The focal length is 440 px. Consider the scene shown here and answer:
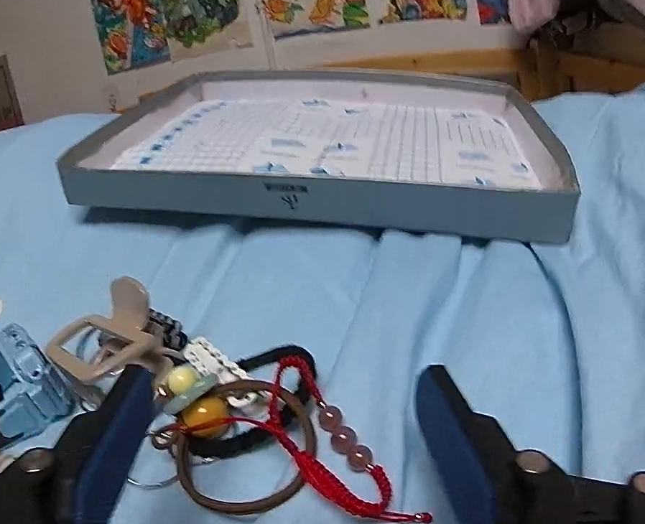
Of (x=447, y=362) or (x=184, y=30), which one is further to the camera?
(x=184, y=30)

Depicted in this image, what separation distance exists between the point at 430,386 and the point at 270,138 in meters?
0.29

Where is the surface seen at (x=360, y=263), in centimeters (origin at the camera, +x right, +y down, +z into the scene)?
(2.0, 0.1, 23.5)

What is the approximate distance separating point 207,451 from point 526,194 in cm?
19.1

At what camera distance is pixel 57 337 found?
173 millimetres

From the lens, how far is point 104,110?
124.5 centimetres

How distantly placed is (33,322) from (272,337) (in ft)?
0.49

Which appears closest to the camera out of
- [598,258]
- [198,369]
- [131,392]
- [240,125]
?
[131,392]

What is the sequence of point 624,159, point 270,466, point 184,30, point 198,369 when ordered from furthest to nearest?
1. point 184,30
2. point 624,159
3. point 198,369
4. point 270,466

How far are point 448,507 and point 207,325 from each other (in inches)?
5.55

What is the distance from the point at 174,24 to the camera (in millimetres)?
1074

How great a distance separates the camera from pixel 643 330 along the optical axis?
13.0 centimetres

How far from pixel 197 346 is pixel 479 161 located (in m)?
0.24

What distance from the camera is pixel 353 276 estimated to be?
227mm

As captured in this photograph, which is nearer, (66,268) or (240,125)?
(66,268)

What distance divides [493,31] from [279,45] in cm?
55.9

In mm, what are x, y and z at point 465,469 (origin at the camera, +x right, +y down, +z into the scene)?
(30, 42, 80)

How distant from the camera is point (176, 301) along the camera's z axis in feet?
0.75

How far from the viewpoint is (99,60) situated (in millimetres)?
1160

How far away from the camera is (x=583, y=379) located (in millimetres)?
129

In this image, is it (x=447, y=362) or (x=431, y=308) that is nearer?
(x=447, y=362)

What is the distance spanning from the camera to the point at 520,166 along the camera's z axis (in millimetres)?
300

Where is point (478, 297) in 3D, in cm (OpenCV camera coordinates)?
(7.2, 1.6, 19.6)
